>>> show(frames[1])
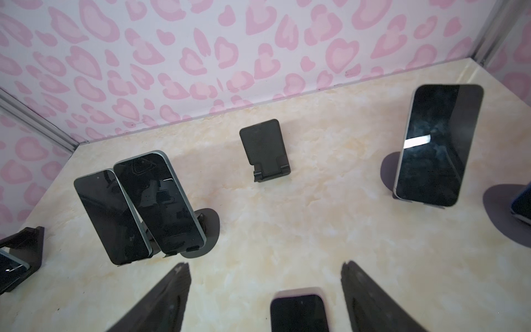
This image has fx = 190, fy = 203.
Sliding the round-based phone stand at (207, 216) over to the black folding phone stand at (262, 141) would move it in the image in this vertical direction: up.
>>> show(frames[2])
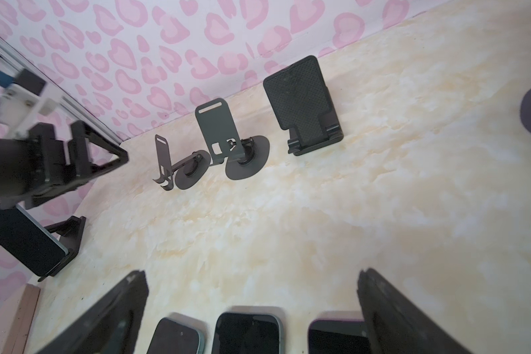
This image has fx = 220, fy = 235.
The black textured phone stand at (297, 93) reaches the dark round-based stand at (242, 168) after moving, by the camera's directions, 7 cm left, 9 cm down and 8 cm forward.
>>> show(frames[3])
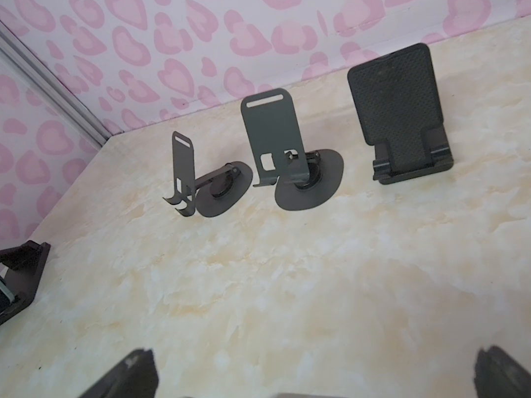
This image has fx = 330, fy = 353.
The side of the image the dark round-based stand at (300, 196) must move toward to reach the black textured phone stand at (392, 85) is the right.
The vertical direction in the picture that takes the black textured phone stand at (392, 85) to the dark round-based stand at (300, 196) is down.
